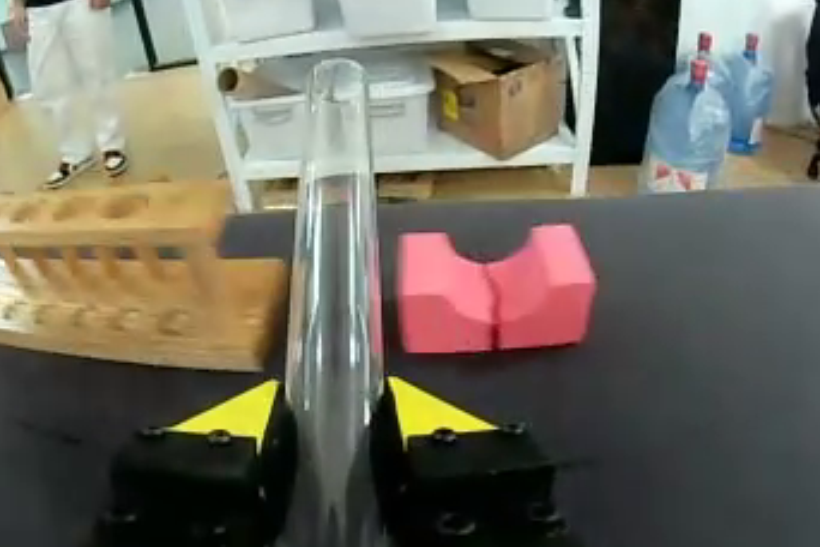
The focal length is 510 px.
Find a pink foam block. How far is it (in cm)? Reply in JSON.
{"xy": [444, 289], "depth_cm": 20.6}
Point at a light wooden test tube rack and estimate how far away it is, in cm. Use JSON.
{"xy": [116, 272], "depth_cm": 27.2}
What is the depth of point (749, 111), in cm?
145.6
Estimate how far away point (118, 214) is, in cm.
20.2
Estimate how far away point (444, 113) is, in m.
1.582
